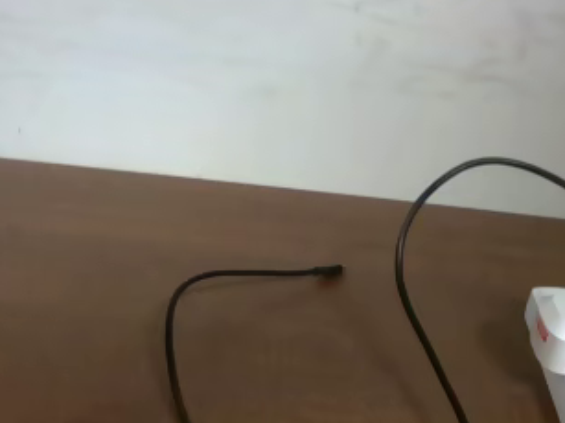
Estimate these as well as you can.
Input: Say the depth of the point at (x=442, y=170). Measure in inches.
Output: Somewhere near 24.0 inches.
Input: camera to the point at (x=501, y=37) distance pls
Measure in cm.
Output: Maybe 55.1 centimetres.
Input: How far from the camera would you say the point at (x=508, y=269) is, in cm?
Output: 50.7 centimetres or so.
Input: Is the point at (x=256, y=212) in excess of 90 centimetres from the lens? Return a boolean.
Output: false
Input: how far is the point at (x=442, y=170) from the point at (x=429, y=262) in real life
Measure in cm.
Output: ~13.7 centimetres
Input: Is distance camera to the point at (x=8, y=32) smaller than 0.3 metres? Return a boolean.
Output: false
